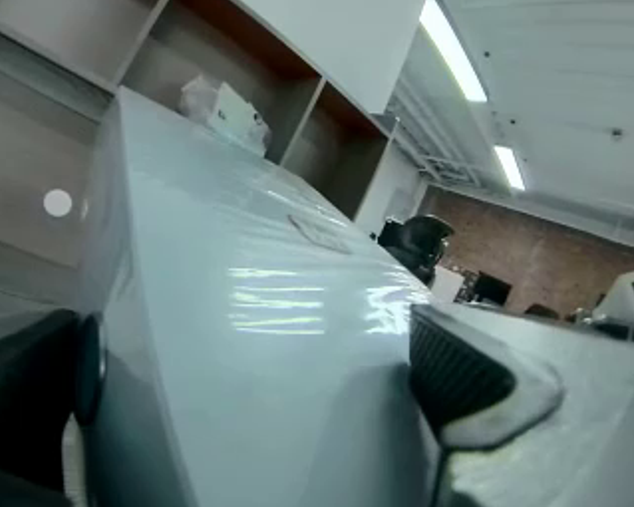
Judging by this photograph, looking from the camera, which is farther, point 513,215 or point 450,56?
point 513,215

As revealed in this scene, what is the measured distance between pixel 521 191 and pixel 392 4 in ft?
16.712

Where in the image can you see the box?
[255, 323]

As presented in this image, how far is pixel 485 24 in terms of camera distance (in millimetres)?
1803

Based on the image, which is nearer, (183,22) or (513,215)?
(183,22)

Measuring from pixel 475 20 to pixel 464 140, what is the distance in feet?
7.406

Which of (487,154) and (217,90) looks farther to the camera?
(487,154)

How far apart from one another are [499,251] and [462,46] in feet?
13.601

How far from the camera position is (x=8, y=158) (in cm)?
31.0

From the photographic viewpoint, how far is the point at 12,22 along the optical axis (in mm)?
217

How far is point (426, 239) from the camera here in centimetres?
129.8

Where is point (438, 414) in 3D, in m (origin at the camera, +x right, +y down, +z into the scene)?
(0.035, 0.046, 0.084)

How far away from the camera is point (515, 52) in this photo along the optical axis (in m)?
1.961

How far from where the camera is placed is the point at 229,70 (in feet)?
1.599

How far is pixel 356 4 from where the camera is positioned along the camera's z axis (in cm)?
60.5

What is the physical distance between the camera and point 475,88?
6.750ft

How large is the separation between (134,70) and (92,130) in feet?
0.422

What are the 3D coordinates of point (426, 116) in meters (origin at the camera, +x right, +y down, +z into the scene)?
(1.473, -1.685, 3.586)
